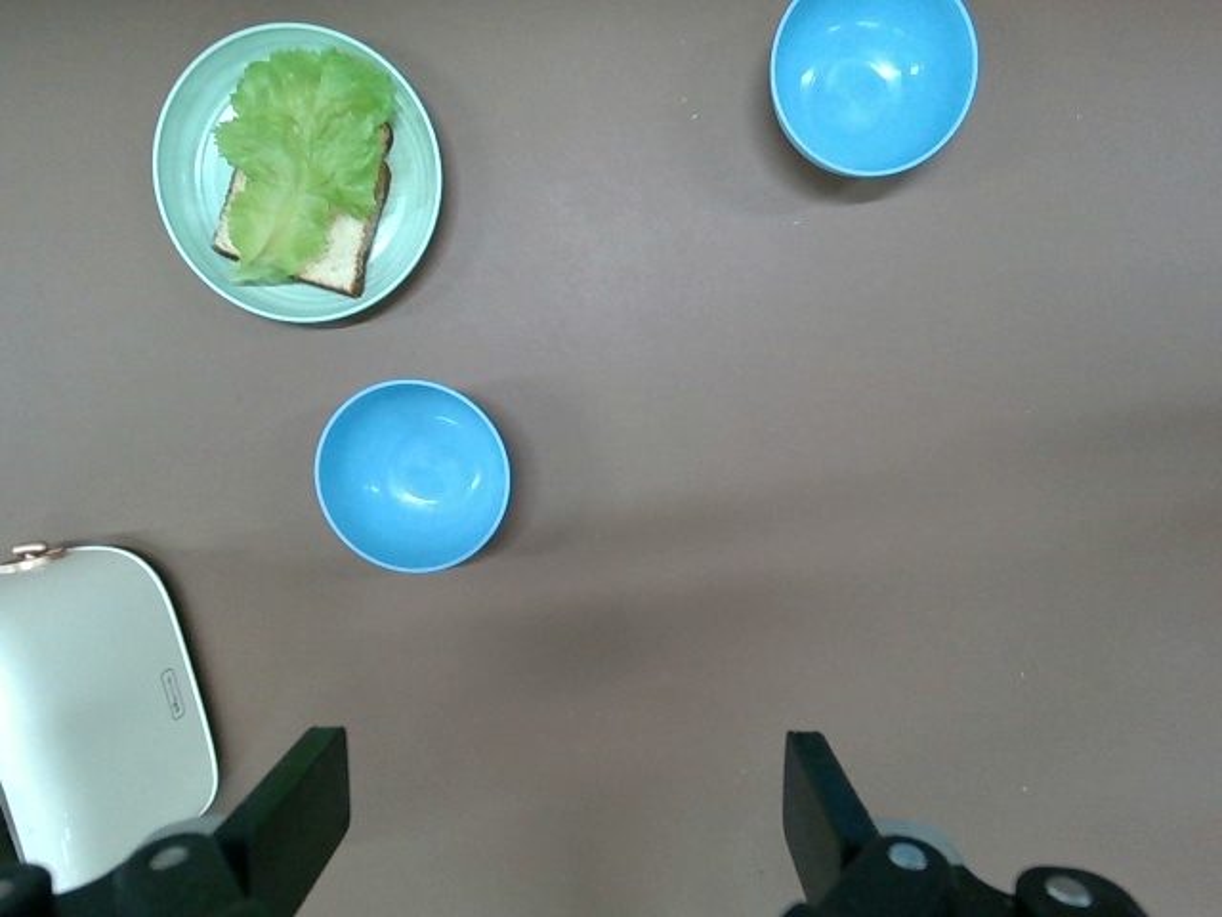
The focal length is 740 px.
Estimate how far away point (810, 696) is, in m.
0.587
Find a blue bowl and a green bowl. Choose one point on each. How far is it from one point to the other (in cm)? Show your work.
Blue bowl: pixel (871, 75), depth ≈ 51.9 cm
Green bowl: pixel (193, 176), depth ≈ 52.1 cm
Gap across the image ≈ 48.6 cm
Depth gap = 52.1 − 51.9 = 0.2 cm
Total distance = √(gap across the image² + depth gap²) = √(48.6² + 0.2²) = 48.6 cm
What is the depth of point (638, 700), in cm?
58.8
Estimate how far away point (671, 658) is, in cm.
58.3
